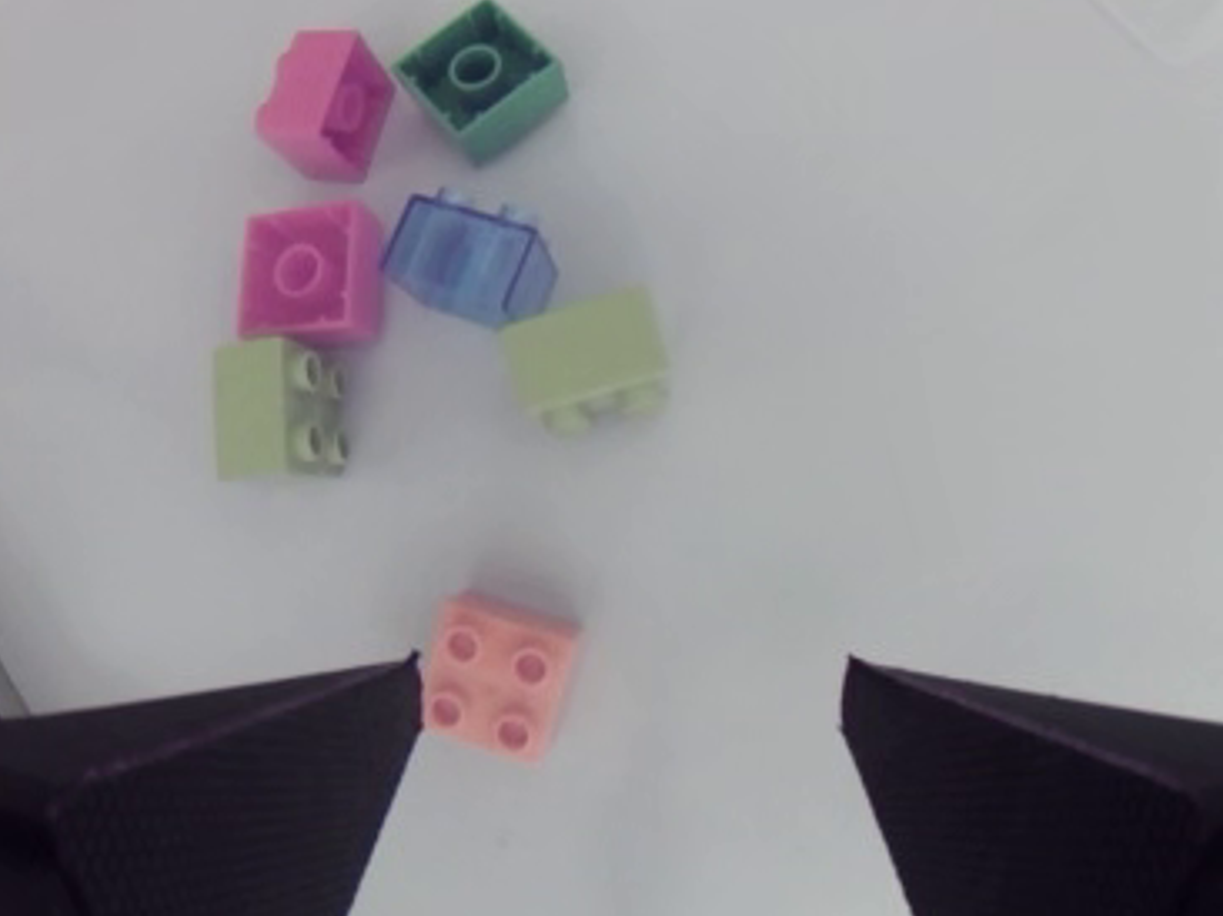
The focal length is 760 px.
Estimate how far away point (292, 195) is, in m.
0.187
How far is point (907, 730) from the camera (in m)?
0.084
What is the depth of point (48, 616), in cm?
18.9
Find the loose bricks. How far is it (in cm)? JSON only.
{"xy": [466, 252], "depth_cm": 15.4}
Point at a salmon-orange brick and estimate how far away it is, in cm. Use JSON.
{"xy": [499, 673], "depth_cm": 16.3}
